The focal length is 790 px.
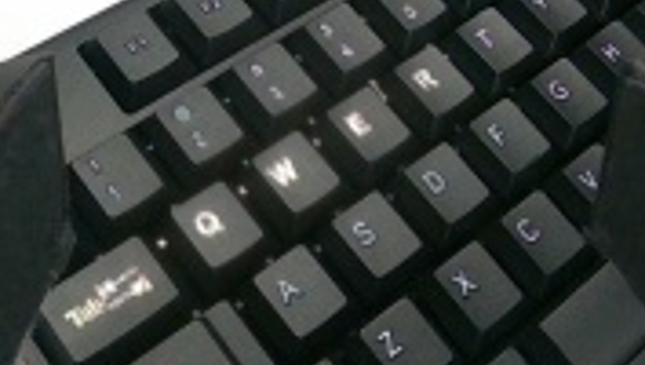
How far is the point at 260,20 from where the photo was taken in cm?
17.2

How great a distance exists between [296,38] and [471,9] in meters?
0.04

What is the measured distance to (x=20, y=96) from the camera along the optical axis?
3.69 inches

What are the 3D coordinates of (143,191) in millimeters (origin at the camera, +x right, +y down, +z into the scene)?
(-33, 2, 145)

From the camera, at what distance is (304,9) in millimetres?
174

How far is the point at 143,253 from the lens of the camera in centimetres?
14.1

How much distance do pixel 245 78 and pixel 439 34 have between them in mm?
47

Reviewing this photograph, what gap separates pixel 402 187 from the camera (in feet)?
0.52

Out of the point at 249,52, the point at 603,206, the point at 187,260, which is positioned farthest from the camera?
the point at 249,52

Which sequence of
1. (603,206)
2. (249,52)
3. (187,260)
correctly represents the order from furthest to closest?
(249,52), (187,260), (603,206)

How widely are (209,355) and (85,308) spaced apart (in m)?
0.02

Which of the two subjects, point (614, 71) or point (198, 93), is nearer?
point (198, 93)

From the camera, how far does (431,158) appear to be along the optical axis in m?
0.16

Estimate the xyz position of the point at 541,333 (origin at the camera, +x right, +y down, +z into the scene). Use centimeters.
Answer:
(4.1, 2.8, 15.0)

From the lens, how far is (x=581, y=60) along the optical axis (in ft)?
0.59

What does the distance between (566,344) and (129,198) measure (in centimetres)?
8.6

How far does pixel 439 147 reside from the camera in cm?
16.1

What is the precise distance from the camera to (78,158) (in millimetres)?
146

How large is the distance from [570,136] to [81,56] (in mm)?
104

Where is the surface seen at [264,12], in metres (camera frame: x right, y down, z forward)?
(-0.013, -0.037, 0.173)

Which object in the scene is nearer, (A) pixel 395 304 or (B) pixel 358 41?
(A) pixel 395 304

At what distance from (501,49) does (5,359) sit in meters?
0.12

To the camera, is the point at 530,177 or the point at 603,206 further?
the point at 530,177
